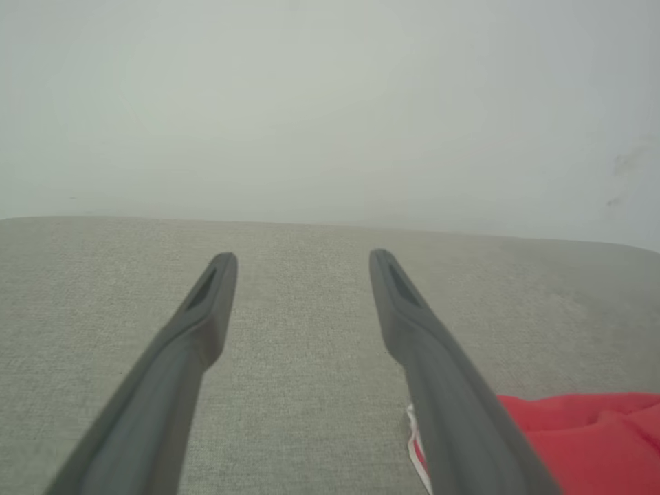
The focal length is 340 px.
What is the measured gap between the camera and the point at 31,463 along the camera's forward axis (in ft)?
0.566

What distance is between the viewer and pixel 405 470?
20.3 cm

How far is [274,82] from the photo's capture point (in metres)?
0.548

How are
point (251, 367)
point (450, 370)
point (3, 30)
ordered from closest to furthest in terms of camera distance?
point (450, 370) < point (251, 367) < point (3, 30)

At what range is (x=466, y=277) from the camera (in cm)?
39.3

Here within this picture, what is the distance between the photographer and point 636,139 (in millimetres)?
688

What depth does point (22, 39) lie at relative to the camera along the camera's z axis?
46.6 cm

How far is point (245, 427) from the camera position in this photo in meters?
0.209

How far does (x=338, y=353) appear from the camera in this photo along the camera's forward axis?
10.50 inches

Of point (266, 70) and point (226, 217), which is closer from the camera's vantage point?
point (266, 70)

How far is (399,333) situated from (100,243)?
395 millimetres

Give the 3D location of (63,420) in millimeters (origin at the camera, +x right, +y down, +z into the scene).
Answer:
(-160, 104, 194)

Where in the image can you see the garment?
(601,434)

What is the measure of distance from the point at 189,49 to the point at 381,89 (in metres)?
0.320

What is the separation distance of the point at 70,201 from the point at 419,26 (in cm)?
69.6

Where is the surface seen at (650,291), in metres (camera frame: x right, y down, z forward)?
(0.408, 0.056, 0.428)

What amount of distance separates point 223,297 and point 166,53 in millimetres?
571

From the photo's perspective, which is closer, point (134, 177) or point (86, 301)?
point (86, 301)
